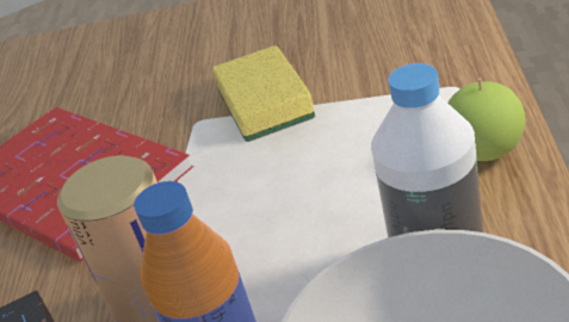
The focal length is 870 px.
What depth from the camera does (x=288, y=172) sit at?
2.463ft

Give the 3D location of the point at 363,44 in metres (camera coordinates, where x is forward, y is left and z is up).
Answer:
(0.900, -0.081, 0.120)

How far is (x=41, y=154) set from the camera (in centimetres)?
83.4

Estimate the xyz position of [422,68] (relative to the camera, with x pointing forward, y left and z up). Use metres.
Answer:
(0.538, -0.085, 0.057)

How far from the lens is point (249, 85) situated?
824 millimetres

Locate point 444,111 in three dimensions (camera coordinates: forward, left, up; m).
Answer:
(0.539, -0.099, 0.031)

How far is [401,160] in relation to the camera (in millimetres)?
539

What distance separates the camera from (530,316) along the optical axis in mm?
531

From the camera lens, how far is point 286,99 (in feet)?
2.59

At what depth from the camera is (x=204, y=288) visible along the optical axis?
48.5 centimetres

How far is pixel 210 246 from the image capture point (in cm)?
48.9

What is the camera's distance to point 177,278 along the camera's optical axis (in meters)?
0.48
